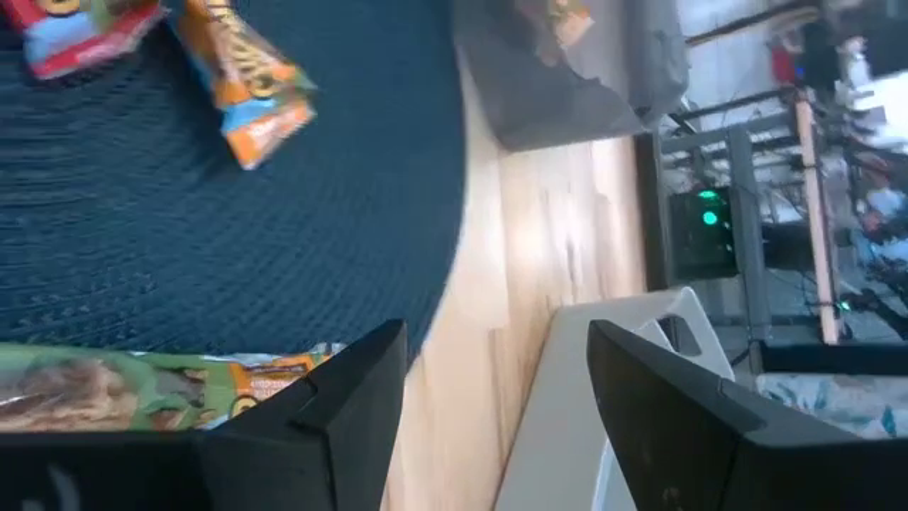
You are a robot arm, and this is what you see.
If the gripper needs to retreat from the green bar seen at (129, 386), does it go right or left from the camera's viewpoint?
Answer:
Right.
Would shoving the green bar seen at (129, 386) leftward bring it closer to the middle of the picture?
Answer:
No.
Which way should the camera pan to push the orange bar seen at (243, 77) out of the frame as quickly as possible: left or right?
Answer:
Right.
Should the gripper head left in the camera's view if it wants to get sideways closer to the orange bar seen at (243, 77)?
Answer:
Yes.
